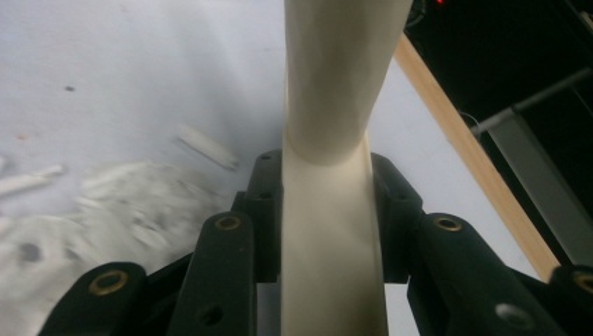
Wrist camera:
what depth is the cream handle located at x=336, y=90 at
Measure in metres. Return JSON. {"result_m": 0.075}
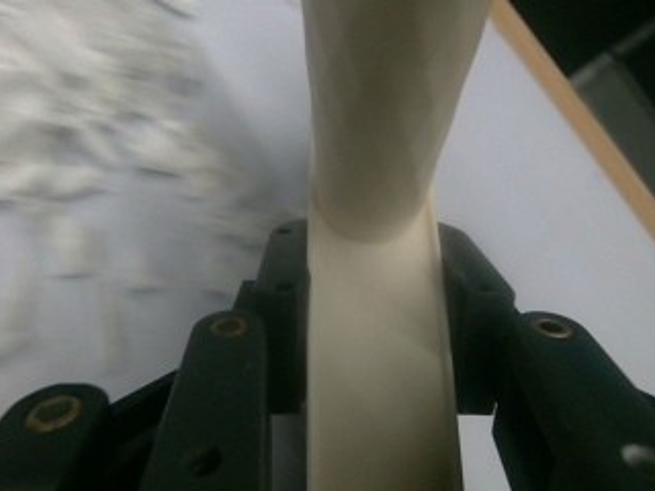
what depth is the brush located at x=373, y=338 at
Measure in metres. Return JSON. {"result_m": 0.083}
